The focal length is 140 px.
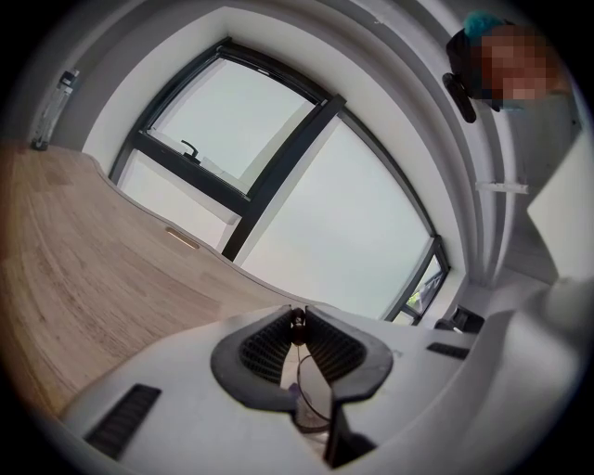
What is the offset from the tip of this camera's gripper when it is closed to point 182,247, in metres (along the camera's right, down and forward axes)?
(-0.304, -0.027, 0.195)

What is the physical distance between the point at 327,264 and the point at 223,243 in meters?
0.674

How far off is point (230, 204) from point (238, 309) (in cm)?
57.2

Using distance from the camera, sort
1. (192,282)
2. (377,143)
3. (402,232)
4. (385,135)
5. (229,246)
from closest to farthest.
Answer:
1. (192,282)
2. (229,246)
3. (385,135)
4. (377,143)
5. (402,232)

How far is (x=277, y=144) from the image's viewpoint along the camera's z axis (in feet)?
2.355

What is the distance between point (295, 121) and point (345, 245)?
0.871 m

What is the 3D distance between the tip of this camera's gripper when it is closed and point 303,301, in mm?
402

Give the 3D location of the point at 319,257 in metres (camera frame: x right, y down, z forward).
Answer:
(0.157, 0.136, 0.926)

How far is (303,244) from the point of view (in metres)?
0.879

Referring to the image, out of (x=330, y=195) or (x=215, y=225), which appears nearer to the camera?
(x=215, y=225)

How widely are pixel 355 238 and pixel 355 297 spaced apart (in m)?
0.519

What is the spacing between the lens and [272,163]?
653mm

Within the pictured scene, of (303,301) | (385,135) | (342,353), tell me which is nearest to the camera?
(342,353)

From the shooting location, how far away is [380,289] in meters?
1.154

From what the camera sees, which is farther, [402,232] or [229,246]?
[402,232]

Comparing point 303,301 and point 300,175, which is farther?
point 300,175

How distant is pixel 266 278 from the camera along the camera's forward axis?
34.16 inches

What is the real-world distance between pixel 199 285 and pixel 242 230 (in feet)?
1.509

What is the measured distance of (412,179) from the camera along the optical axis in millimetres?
894

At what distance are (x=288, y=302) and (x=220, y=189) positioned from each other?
24.70 inches

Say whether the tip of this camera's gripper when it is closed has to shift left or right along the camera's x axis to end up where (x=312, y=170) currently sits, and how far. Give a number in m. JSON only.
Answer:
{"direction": "right", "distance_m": 0.089}

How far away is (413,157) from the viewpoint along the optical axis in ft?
2.335

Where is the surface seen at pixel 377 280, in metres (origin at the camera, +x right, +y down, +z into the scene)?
(0.719, 0.388, 1.116)

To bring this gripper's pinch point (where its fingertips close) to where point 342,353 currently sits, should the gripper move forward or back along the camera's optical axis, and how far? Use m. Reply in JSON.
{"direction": "back", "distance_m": 0.053}

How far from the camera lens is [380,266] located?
109.3 cm

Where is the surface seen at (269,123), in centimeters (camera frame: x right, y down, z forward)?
(-15.6, -66.2, 67.8)

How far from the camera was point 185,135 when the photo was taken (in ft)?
1.895
